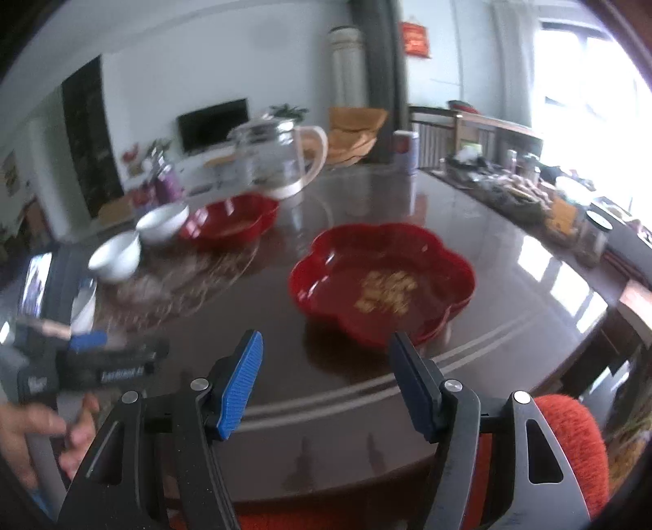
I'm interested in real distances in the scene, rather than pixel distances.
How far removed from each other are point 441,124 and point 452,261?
2061 mm

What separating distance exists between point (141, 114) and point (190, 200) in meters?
2.87

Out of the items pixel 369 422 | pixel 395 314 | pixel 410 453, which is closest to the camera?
pixel 410 453

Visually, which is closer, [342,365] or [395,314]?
[342,365]

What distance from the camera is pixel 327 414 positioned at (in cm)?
17.5

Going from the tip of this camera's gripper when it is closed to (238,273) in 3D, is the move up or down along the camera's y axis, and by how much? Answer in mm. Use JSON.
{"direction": "up", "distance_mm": 32}

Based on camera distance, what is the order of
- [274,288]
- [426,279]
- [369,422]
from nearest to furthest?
[369,422] < [426,279] < [274,288]

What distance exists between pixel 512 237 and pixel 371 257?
294 mm

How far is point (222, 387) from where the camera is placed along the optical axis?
0.247 ft

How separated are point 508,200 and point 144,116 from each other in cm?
355.1

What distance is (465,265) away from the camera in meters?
0.23

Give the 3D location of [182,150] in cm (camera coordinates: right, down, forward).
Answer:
(-171.4, -146.7, 248.5)

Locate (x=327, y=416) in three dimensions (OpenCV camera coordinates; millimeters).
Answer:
(4, 115, 174)

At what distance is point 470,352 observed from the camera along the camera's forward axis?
20.2cm

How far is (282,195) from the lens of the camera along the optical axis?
1.797 ft

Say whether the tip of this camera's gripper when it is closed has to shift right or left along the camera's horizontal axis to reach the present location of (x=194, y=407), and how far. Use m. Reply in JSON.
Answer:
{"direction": "left", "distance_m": 0.042}

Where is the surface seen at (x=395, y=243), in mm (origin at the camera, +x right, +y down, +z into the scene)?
(90, -33, 301)

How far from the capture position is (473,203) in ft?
1.56

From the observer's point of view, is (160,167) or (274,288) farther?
(160,167)

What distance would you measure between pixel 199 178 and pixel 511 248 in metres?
3.08

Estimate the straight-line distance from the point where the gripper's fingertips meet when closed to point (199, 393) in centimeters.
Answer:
7.3

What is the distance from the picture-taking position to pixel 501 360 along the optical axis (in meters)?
0.19

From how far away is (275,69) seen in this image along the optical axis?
223.5 centimetres

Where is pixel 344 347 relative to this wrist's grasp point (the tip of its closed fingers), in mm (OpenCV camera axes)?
(20, 36, 99)

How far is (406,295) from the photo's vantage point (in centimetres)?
25.2

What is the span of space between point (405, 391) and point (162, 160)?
2.120ft

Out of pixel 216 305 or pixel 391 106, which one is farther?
pixel 391 106
